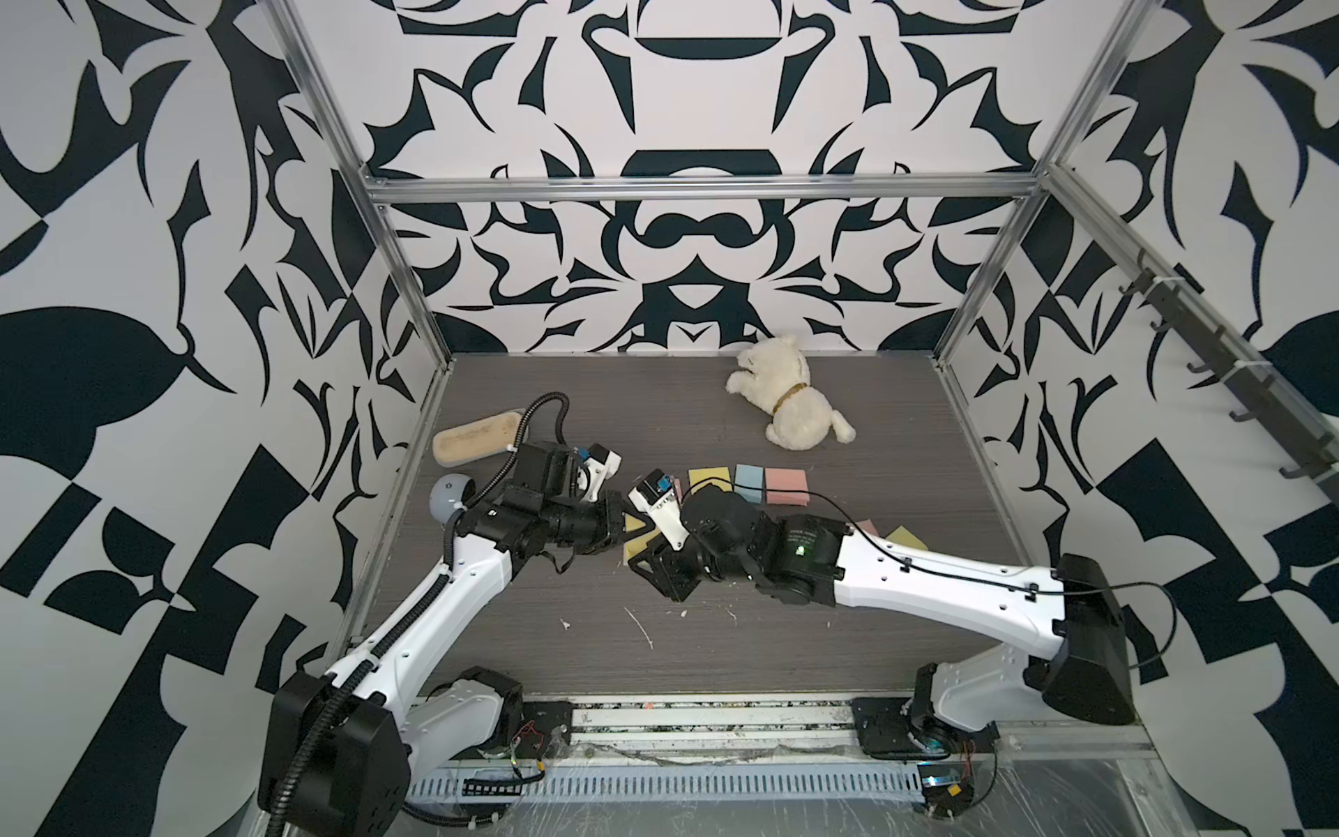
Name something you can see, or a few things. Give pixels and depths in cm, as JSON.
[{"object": "white plush dog toy", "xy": [774, 375], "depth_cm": 105.4}]
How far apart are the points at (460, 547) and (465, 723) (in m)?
0.200
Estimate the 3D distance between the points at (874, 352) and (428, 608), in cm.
110.1
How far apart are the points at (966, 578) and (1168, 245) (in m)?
0.610
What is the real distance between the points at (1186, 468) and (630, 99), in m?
0.948
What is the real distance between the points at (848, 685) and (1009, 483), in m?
0.543
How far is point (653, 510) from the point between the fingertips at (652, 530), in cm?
14.3
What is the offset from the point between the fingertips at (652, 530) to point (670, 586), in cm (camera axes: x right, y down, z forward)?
2.7, 2.9, -15.5
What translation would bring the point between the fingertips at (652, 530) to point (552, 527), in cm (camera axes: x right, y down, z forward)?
-12.0, -2.8, -10.6
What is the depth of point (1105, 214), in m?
0.801
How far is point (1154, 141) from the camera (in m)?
0.734
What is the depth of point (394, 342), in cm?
106.9
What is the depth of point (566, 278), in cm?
110.3
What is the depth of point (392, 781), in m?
0.416
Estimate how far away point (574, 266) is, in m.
1.084
